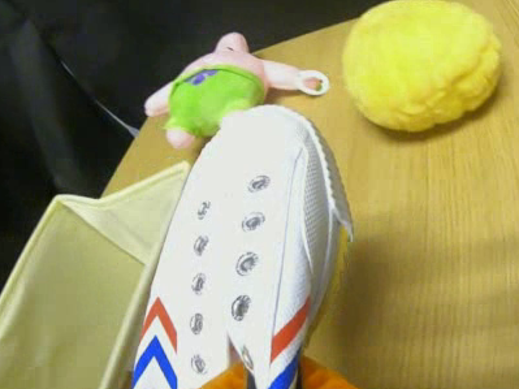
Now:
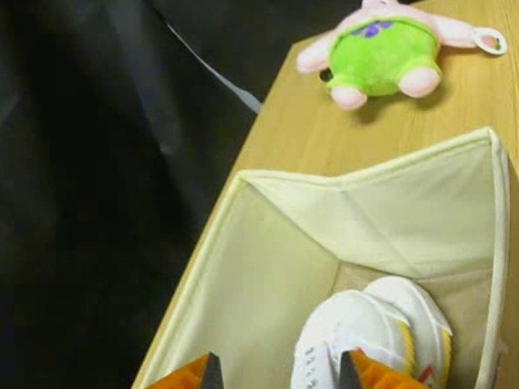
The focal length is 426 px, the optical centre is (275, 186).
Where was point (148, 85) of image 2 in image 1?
[41, 119]
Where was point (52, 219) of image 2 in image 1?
out of view
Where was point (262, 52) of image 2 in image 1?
[144, 90]
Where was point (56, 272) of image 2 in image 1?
out of view
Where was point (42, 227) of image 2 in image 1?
out of view
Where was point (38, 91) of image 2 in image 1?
out of view
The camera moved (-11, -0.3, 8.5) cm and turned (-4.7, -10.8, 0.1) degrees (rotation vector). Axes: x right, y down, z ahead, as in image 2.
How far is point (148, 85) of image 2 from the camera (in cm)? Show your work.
In image 1: (41, 119)
Lens distortion: too large to triangulate
Depth by eye ≈ 97.8 cm
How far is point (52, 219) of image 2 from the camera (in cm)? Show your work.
In image 1: out of view, so can't triangulate
Depth by eye ≈ 77.3 cm
